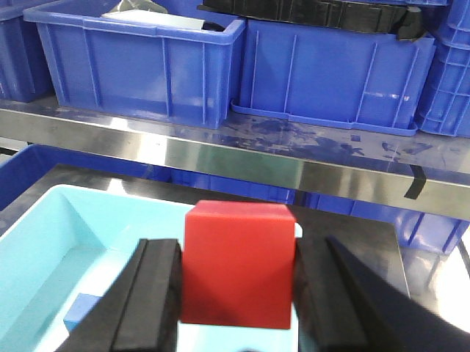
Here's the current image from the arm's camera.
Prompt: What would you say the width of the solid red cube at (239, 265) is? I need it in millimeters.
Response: Roughly 33 millimeters.

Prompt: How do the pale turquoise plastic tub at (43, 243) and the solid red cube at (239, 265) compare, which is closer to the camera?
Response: The closer one is the solid red cube.

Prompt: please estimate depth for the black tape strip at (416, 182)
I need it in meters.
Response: It's 0.536 meters away.

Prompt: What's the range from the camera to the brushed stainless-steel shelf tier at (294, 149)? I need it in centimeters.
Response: Maybe 58.3 centimeters.

